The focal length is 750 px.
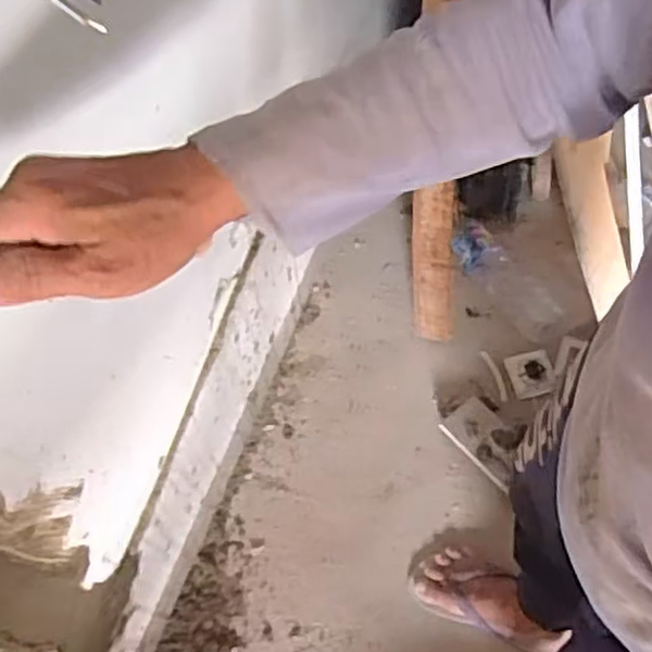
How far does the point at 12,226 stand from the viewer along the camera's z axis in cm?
34.1

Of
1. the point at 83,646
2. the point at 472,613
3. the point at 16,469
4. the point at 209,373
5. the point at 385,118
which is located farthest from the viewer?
the point at 472,613

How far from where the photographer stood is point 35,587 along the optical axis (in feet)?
2.347

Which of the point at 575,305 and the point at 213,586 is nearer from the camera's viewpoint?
the point at 213,586

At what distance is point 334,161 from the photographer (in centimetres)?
38.0

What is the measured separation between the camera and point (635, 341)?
0.354m

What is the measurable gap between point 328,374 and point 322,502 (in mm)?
231

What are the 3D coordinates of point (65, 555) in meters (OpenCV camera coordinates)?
(-0.247, 0.218, 0.757)

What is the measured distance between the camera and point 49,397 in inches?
25.08

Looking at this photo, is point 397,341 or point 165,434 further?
point 397,341

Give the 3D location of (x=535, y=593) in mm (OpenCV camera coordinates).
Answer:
(290, 369, 1042)

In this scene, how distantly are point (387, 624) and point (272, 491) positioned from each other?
28.1cm

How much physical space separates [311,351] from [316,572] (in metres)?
0.384

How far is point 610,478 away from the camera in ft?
1.291

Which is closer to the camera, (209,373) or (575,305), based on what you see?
(209,373)

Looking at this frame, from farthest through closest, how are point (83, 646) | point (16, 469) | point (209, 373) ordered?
point (209, 373), point (83, 646), point (16, 469)

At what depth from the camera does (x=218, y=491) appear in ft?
4.240

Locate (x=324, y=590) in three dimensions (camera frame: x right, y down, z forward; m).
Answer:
(0.000, 0.422, 1.237)

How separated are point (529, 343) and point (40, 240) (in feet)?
3.773

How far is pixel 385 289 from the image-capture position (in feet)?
4.685

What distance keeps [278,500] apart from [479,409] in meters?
0.379

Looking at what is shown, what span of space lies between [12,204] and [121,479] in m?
0.558

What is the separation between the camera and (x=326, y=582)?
1.242 meters
